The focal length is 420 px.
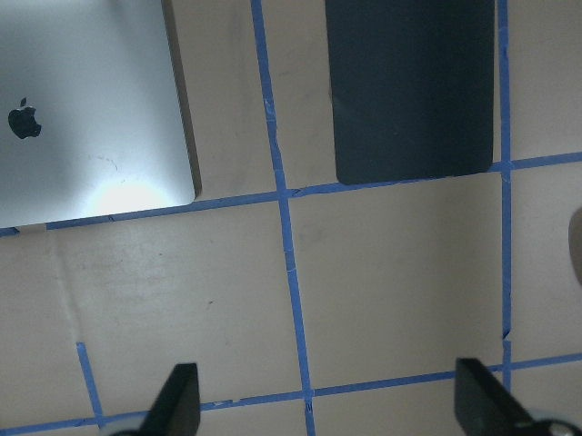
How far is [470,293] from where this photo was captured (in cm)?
47.9

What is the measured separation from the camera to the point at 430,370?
499 millimetres

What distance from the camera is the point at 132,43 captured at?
1.310ft

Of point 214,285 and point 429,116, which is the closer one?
point 429,116

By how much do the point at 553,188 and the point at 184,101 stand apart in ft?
1.306

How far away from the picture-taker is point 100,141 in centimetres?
41.8

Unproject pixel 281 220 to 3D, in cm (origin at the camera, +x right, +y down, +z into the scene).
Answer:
(-1.2, 0.2, 45.2)

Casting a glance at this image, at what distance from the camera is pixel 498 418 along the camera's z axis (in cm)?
11.3

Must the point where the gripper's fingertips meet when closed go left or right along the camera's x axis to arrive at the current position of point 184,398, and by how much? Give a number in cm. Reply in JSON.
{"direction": "left", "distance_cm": 4.4}

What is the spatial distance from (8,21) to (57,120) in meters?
0.097

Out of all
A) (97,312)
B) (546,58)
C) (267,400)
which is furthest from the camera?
(267,400)

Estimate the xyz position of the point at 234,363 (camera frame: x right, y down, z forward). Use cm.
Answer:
(-6.8, 16.9, 48.9)

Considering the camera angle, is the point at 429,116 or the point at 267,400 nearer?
the point at 429,116

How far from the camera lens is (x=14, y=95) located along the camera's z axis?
404mm

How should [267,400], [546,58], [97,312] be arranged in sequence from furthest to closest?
[267,400]
[97,312]
[546,58]

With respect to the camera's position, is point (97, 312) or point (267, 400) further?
point (267, 400)

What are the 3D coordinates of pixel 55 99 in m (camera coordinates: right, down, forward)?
(-0.229, -0.115, 0.407)

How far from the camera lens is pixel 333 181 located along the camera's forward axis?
44.3cm

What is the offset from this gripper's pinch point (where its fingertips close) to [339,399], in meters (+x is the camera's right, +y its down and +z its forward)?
(0.044, 0.159, 0.344)

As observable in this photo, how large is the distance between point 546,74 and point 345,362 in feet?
1.232

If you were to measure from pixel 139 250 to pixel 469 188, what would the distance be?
358 millimetres

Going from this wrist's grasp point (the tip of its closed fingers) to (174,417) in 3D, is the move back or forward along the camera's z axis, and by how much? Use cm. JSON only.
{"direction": "back", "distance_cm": 4.5}

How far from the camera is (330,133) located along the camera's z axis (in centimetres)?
43.1

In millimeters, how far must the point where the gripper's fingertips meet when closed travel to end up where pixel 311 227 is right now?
298

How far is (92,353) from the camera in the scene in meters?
0.480

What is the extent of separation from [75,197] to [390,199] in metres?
0.325

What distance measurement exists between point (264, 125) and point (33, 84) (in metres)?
0.223
